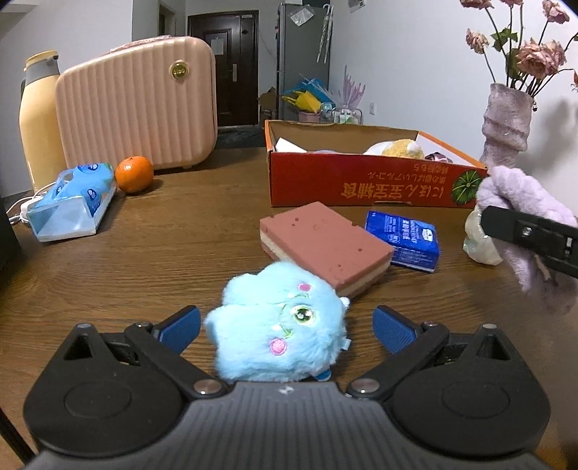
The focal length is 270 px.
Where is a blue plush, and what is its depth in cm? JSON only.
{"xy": [277, 327], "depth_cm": 14.1}
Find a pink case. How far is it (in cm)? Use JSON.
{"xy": [145, 98], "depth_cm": 34.7}
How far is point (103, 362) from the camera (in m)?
0.058
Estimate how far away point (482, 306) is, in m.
0.195
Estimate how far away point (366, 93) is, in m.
1.758
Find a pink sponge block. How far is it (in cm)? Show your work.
Location: (310, 235)
Edges: (272, 217), (379, 277)
Apparent span = √((379 − 272)² + (277 − 217)²) = 123 px
Real span ≈ 10.7 cm
Depth = focal length × real span / apparent span = 270 × 10.7 / 123 = 23.5 cm
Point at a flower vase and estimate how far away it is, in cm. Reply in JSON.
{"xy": [506, 141], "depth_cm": 45.0}
